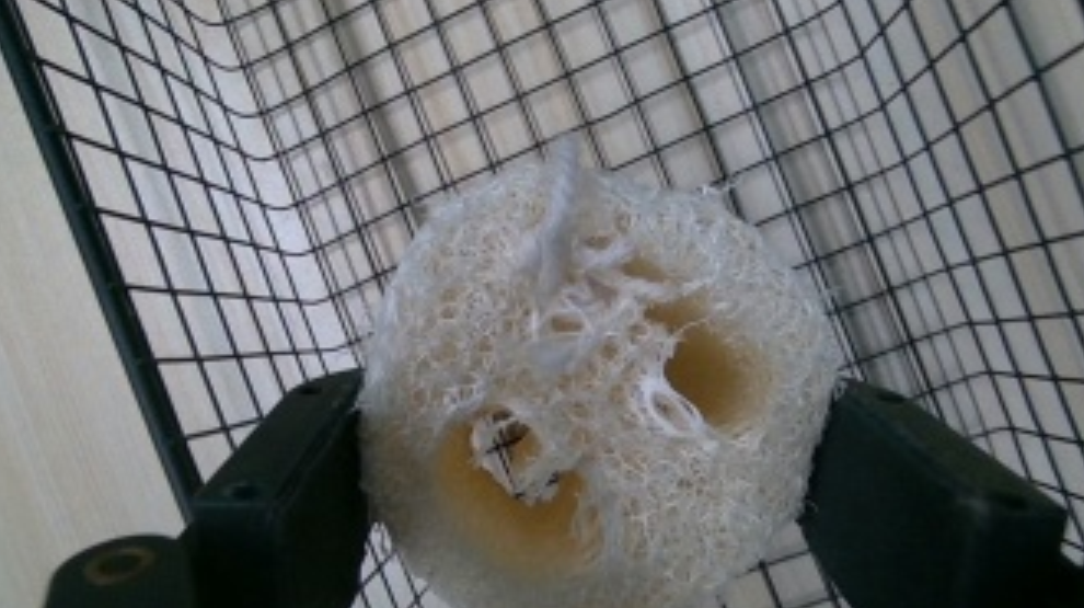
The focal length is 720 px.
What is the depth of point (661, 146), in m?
0.17
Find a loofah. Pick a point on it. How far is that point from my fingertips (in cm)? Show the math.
Where the fingertips would meet: pixel (573, 419), depth ≈ 11.2 cm
Loofah: pixel (602, 353), depth ≈ 7.5 cm
Ahead = object depth - fingertip depth = 7.5 - 11.2 = -3.7 cm
Right of the fingertips ≈ 0.0 cm
Down from the fingertips ≈ -1.0 cm
Total distance = √(ahead² + right² + down²) = √((-3.7)² + 0.0² + (-1.0)²) = 3.8 cm
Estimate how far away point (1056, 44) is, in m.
0.16
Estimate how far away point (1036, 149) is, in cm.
16.2
